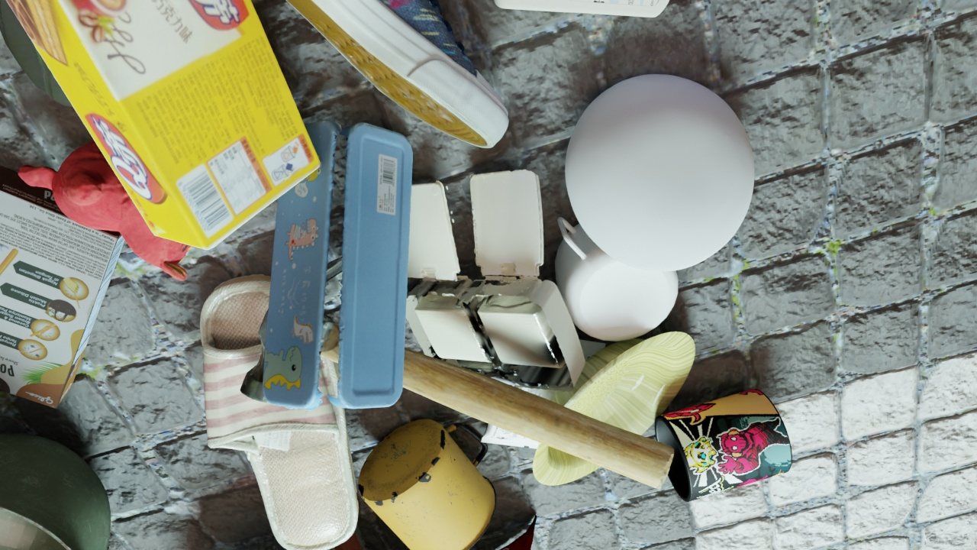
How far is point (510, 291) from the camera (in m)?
0.54
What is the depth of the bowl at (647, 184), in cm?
51.2
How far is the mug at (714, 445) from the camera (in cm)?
68.1
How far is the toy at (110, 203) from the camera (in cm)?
51.2
